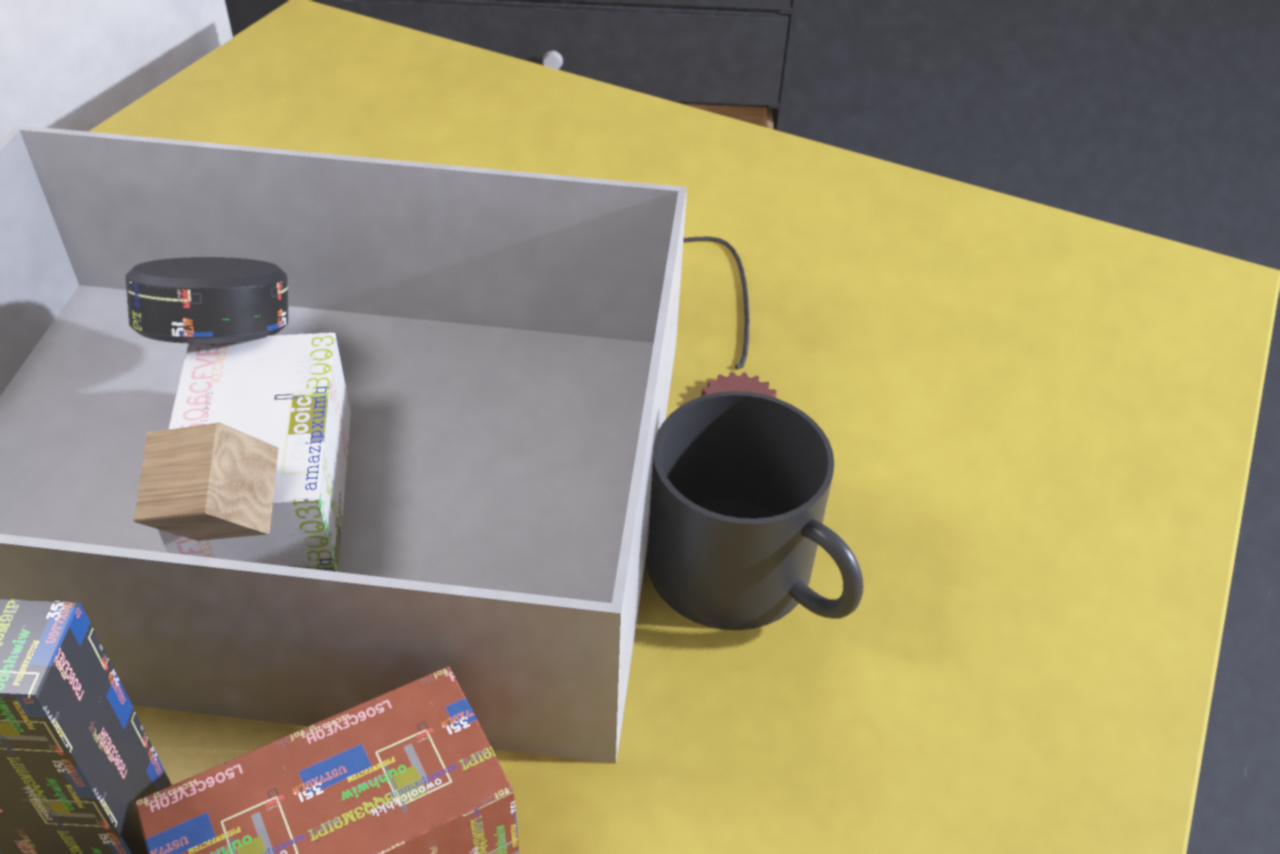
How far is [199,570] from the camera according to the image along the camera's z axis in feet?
1.61

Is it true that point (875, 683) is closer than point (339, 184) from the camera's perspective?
Yes

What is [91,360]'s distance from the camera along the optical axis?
74.0 centimetres

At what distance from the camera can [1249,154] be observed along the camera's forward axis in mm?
2258

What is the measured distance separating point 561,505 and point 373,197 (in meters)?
0.22

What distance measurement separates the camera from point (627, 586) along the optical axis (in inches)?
19.81

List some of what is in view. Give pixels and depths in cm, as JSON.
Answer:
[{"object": "mug", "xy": [745, 480], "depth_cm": 66.3}]

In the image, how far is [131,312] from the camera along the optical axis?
2.125 ft

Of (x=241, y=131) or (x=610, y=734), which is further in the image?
(x=241, y=131)

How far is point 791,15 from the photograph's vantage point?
5.436 ft

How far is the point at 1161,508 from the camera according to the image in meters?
0.69

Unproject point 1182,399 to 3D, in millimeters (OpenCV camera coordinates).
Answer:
(340, -17, 751)

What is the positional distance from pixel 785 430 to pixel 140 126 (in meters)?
0.60

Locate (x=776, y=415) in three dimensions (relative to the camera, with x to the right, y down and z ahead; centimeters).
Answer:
(7.1, -0.6, 62.1)

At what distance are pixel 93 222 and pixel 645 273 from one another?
13.72 inches

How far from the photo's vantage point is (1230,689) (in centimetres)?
142.6

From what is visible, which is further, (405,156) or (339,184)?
(405,156)

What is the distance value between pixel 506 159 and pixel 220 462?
441mm
